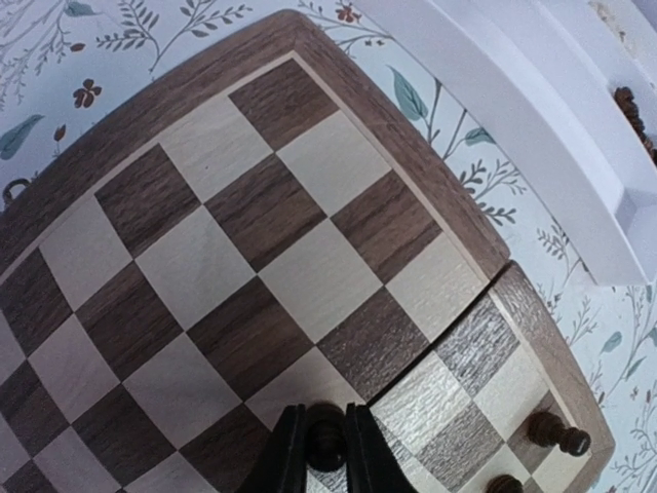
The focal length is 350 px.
(1) Determine the distance from pixel (282, 229) to pixel (192, 395). I need it in mm.
Solution: 63
(2) Determine the distance from pixel (505, 230) to pixel (518, 97). I need it in mm.
Solution: 65
(3) Determine the distance from pixel (552, 356) to pixel (542, 67). I need it in mm.
Solution: 174
(4) From where this photo was taken, how far away is pixel (505, 230) in mm?
Solution: 158
(5) From this vantage point, how far off is pixel (282, 229) in mm?
Solution: 115
